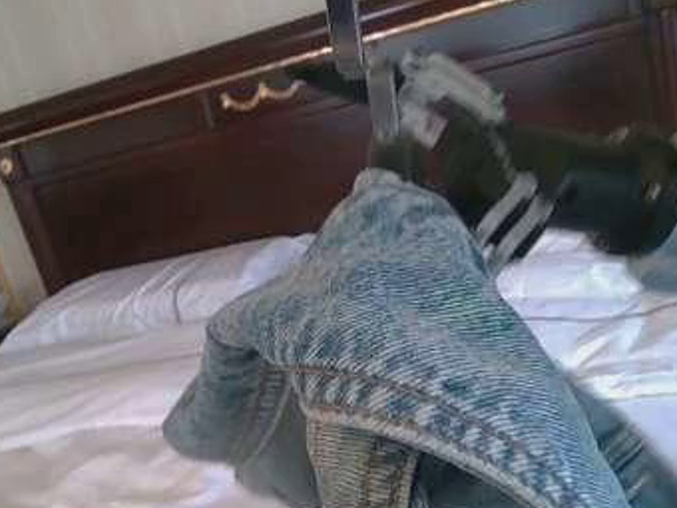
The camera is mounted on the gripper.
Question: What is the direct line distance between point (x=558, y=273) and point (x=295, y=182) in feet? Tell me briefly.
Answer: Best guess: 3.4 ft.

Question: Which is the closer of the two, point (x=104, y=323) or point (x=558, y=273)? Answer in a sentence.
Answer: That would be point (x=558, y=273).

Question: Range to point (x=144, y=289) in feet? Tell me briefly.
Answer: Roughly 6.6 ft from the viewpoint.

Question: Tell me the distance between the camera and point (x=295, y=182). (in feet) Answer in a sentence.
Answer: I'd say 7.0 ft.

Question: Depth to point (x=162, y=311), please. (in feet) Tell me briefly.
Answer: About 6.3 ft from the camera.

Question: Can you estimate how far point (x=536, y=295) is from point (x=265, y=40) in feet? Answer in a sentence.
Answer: I'd say 3.7 ft.

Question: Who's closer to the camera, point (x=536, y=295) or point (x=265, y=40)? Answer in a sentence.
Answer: Point (x=536, y=295) sits closer.

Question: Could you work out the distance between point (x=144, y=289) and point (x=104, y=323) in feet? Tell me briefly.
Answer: Approximately 0.4 ft.

